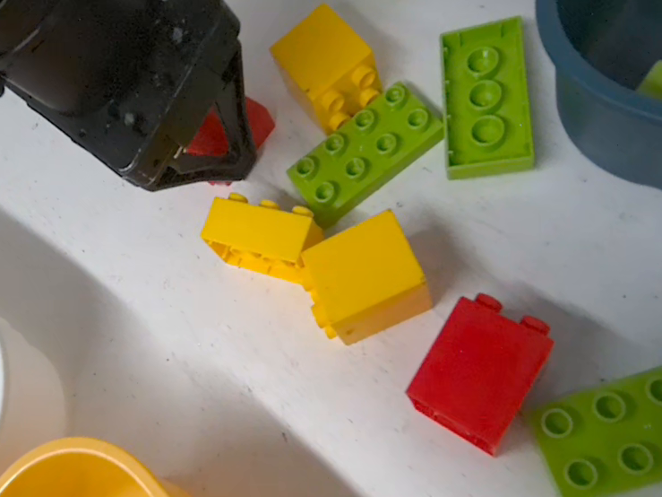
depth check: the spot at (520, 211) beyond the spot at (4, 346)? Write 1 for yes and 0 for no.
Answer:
1
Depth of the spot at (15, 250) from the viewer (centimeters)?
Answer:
Estimated at 32.8 cm.
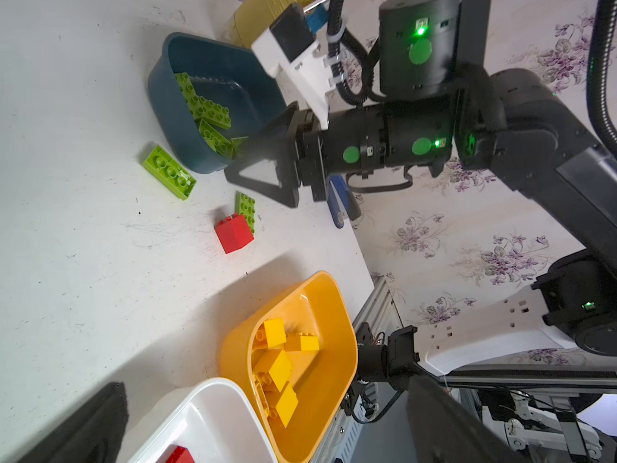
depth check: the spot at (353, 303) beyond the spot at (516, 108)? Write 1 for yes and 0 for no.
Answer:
1
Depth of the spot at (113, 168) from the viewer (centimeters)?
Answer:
Estimated at 28.9 cm.
